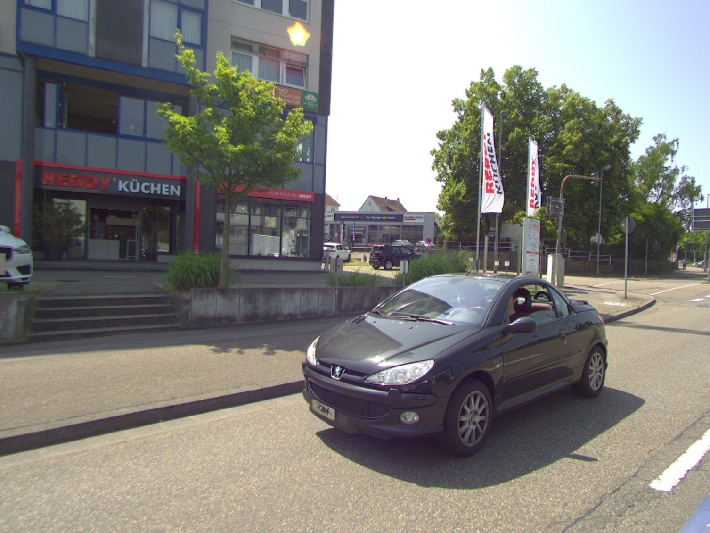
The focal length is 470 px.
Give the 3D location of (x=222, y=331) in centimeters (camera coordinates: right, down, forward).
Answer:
(-246, 115, 862)

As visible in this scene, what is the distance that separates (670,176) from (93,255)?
5912cm

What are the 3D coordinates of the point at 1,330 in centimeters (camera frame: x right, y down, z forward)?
(-534, 93, 701)

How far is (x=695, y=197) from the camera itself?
1980 inches

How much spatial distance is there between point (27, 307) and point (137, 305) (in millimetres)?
1783

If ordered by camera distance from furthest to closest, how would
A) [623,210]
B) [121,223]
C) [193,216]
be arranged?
[623,210] > [121,223] > [193,216]

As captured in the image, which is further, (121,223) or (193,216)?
(121,223)

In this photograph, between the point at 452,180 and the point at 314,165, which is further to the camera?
the point at 452,180

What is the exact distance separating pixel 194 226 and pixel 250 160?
1167 centimetres

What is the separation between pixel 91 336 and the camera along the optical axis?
7694 mm

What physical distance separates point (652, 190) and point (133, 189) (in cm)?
5549

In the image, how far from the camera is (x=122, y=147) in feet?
60.8

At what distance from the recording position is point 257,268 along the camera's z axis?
21.2m

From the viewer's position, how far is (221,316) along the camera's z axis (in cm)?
923

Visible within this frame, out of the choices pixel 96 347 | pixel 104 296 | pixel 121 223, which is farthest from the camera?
pixel 121 223

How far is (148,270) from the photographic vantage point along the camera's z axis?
17441 millimetres

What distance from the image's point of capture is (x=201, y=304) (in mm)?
8955

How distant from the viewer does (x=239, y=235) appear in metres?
25.1

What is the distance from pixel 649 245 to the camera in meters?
48.0

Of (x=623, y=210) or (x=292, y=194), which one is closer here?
(x=292, y=194)

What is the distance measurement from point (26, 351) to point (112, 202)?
1501cm

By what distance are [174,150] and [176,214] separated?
16.0 meters

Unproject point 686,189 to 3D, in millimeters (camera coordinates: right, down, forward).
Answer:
(35594, -7950, 50492)
